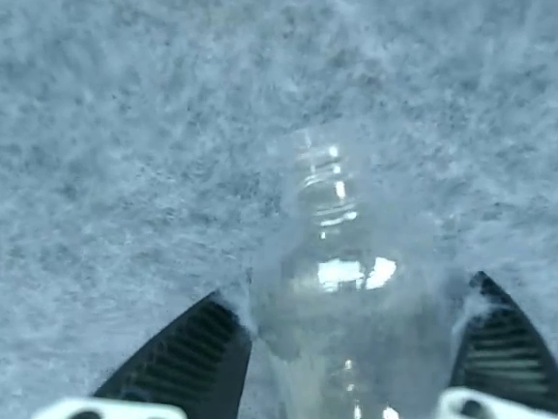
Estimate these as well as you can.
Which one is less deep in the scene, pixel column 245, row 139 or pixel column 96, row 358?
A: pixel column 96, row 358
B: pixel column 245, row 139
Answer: B
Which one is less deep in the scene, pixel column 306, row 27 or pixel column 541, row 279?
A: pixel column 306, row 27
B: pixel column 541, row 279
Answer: A
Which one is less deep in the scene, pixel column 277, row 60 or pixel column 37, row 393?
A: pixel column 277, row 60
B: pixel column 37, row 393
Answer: A
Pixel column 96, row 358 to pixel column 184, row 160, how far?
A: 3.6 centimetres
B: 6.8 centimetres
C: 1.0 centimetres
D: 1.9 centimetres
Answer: B
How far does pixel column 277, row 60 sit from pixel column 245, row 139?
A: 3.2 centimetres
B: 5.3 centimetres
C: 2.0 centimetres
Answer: C
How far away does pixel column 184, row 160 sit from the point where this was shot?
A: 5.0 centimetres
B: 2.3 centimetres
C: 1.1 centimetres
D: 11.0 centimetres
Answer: D
